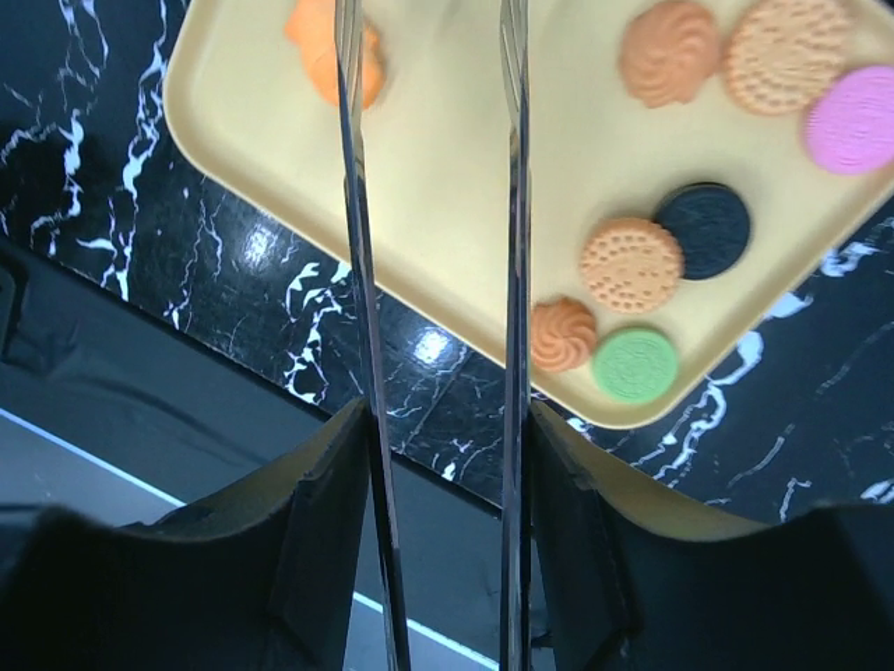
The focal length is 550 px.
> which way does the orange cookie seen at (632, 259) move in the image to get to the orange swirl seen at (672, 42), up or down?
up
> Holding the camera still, in which sideways direction must the orange cookie be moved to be centred in the image?
left
> Is the orange cookie wider than 30mm across? Return a boolean.
true
> Please say which way the orange swirl must be moved horizontally for it to be centred in this photo.
left
